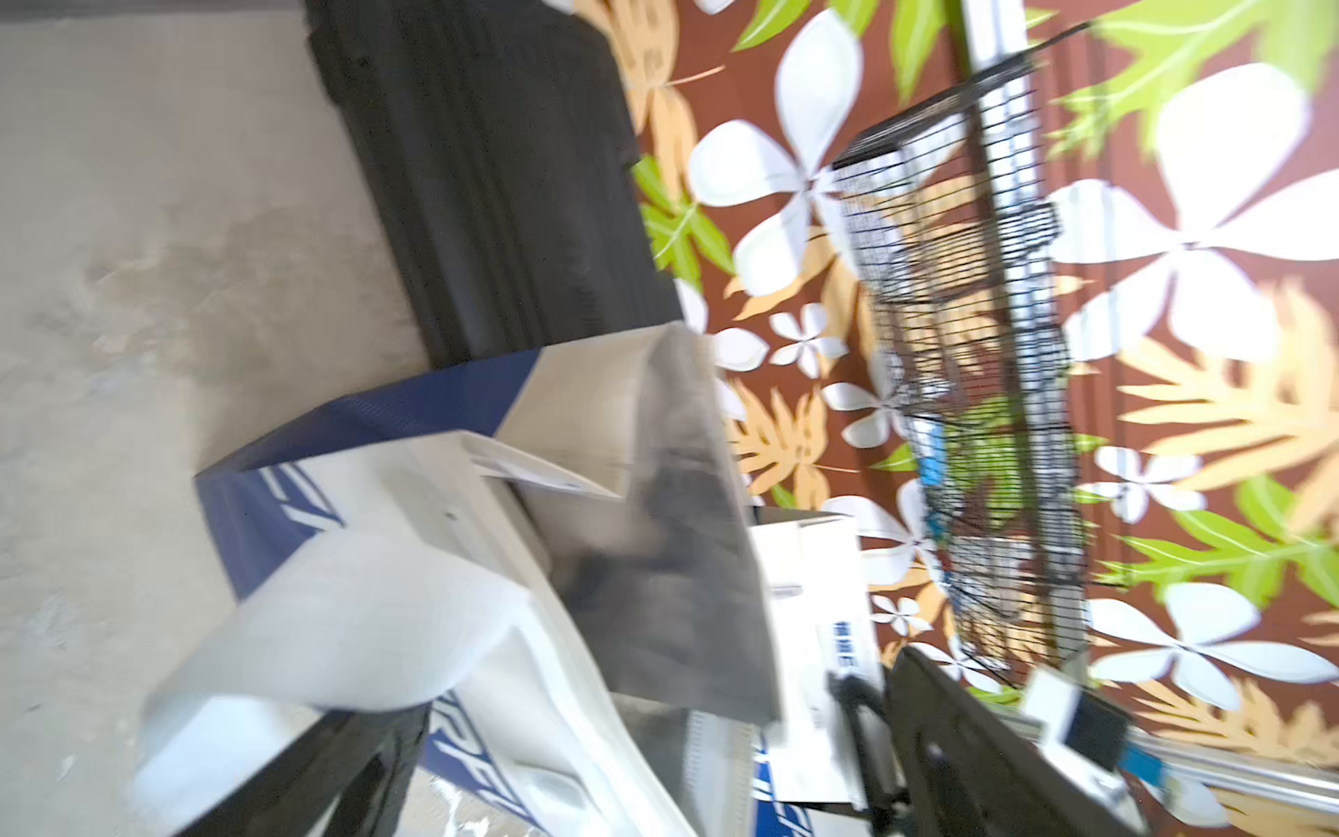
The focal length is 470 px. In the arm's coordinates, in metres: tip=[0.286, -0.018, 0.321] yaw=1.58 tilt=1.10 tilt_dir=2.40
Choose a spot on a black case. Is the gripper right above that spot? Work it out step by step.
Black case: at (476, 91)
Where the gripper would land: (247, 584)
Error right in the picture ≈ 0.059 m
Error up in the picture ≈ 0.322 m
Picture right, in the arm's axes = (cos(yaw), sin(yaw)) = (cos(1.58), sin(1.58)) = (-0.009, 1.000)
Picture up, in the arm's axes = (-sin(yaw), cos(yaw)) = (-1.000, -0.009)
Move = error right × picture right + error up × picture up = 0.059 × (-0.009, 1.000) + 0.322 × (-1.000, -0.009) = (-0.323, 0.056) m
Goal = tip + move = (0.286, -0.018) + (-0.323, 0.056) = (-0.037, 0.038) m
Distance to move = √((-0.323)² + 0.056²) = 0.328 m
Lined up (within 0.02 m)? 0.328 ≥ 0.02, so no
